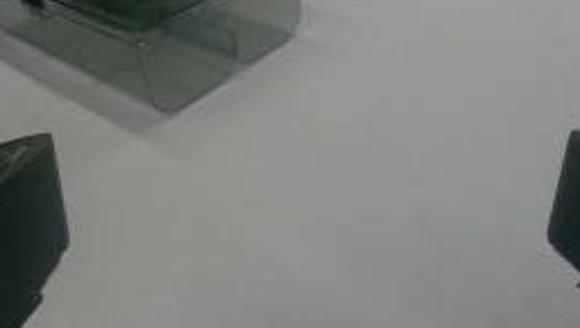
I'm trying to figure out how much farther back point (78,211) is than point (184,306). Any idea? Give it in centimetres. 3.6
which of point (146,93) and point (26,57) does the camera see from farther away point (26,57)
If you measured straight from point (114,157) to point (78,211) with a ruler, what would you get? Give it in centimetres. 3.6
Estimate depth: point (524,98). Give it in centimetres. 25.3
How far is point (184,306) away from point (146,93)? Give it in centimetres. 11.5
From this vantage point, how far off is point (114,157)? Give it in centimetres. 23.0
